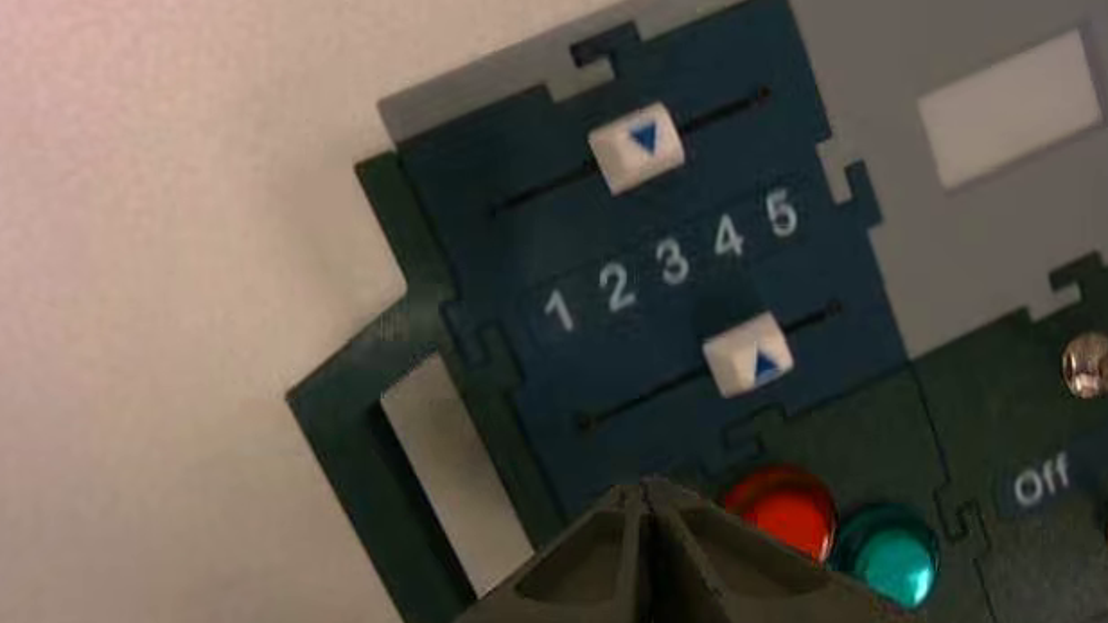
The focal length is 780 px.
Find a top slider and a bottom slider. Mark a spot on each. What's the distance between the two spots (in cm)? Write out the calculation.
Top slider: pixel (638, 148), depth ≈ 16.8 cm
Bottom slider: pixel (746, 354), depth ≈ 18.4 cm
Difference across the image ≈ 5.2 cm
Depth difference = 18.4 - 16.8 = 1.6 cm
Total distance = sqrt(difference across the image^2 + depth difference^2) = sqrt(5.2^2 + 1.6^2) = 5.4 cm
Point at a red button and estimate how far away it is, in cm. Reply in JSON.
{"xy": [783, 508], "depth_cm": 19.6}
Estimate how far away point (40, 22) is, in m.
0.23
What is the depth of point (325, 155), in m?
0.25
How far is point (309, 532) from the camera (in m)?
0.27
